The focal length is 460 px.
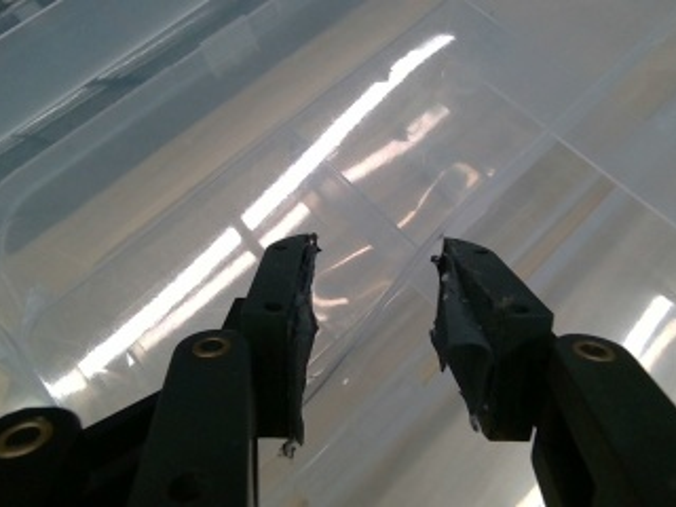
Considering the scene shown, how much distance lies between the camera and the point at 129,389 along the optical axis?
9.87 inches

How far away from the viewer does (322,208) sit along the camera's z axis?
0.937ft

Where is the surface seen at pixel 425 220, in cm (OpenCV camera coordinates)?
(5.4, -2.0, 28.2)

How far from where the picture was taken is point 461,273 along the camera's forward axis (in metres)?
0.096

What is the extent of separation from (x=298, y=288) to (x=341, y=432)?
173mm

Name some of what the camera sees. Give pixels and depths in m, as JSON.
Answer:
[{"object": "open box", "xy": [524, 159], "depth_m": 0.296}]

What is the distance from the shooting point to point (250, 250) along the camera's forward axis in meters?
0.277

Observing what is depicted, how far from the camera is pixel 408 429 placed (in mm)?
240

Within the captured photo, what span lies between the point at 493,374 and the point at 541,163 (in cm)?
25.3

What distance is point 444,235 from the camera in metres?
0.278

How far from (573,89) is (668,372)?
7.52 inches

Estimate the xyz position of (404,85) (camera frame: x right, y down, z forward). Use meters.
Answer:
(0.046, -0.116, 0.317)

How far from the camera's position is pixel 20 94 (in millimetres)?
298

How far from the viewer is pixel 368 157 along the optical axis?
0.298 meters

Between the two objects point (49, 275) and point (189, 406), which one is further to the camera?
point (49, 275)

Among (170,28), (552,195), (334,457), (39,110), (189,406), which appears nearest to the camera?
(189,406)

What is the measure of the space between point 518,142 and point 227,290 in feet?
0.685

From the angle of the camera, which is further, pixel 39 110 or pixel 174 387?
pixel 39 110
